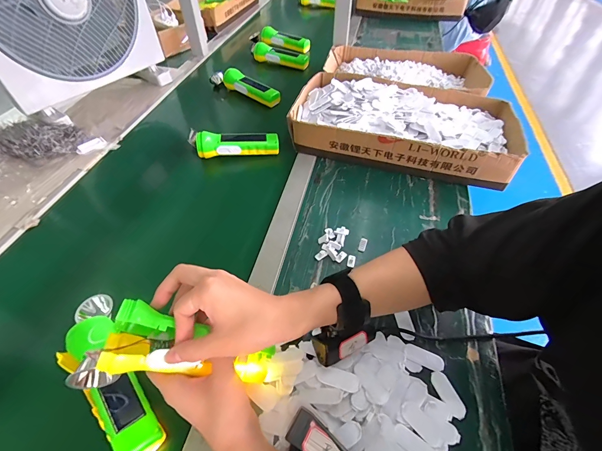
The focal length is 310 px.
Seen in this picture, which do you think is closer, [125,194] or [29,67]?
[29,67]

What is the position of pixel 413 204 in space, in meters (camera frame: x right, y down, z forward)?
(0.205, -0.038, 0.558)

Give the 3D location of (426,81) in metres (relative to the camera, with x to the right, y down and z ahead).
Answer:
(0.321, -0.372, 0.788)

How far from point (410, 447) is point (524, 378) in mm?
228

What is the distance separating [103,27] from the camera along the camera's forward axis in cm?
69.2

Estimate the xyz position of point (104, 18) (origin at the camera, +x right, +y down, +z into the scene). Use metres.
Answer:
(-0.441, -0.464, 0.686)

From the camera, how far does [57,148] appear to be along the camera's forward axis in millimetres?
626

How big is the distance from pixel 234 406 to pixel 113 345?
13.3 cm

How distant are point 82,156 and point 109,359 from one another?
20.55 inches

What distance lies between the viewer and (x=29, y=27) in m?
0.60

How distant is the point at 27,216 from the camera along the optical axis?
0.53 metres

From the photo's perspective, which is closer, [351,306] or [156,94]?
[351,306]

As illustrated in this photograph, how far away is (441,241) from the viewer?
0.34 m

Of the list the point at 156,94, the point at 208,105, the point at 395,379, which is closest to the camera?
the point at 395,379

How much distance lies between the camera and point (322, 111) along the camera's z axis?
633mm

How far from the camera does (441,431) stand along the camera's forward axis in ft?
1.09

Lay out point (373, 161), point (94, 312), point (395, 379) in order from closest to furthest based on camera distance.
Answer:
point (395, 379)
point (94, 312)
point (373, 161)

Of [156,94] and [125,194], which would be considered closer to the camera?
[156,94]

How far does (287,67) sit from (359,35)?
0.35m

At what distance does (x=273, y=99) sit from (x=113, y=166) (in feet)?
1.60

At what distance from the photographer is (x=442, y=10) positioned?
120.2 centimetres

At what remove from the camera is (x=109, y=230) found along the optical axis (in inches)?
35.33

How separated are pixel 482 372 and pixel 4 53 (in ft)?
3.18
